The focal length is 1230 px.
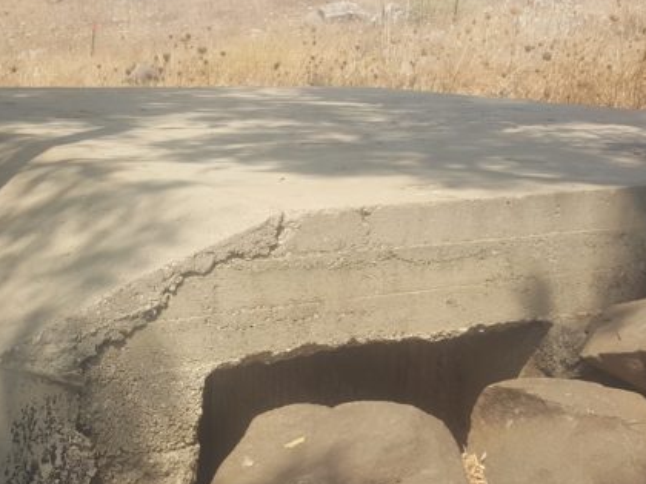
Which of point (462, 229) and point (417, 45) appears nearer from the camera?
point (462, 229)

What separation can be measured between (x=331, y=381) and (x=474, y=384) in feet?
1.62

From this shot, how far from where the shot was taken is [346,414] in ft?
11.7

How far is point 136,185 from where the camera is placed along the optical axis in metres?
4.06

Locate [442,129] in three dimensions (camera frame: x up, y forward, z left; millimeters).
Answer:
(516, 5688, -550)

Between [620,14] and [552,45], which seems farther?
[620,14]

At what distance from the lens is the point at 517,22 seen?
15.9m

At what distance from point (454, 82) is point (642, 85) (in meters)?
1.98

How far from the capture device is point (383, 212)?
3624mm

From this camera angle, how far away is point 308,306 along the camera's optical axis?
353 centimetres

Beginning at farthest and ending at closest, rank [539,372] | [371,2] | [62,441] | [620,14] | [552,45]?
[371,2], [620,14], [552,45], [539,372], [62,441]

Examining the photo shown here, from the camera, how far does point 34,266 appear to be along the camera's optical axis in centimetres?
371

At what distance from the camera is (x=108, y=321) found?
3.27 metres

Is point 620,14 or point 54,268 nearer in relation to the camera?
point 54,268

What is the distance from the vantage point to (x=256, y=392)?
13.2 feet

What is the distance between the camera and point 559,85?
34.9ft

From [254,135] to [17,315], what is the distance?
2273mm

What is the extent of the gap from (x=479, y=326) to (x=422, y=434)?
0.50 metres

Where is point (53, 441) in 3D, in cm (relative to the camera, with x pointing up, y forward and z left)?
(-54, 326, 72)

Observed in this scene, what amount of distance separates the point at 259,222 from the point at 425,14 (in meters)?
16.9

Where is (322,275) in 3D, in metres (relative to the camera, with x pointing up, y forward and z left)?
(-0.10, 3.54, 0.00)

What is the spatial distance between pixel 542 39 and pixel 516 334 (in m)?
10.1

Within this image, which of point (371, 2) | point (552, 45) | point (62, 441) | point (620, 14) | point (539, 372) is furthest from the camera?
point (371, 2)
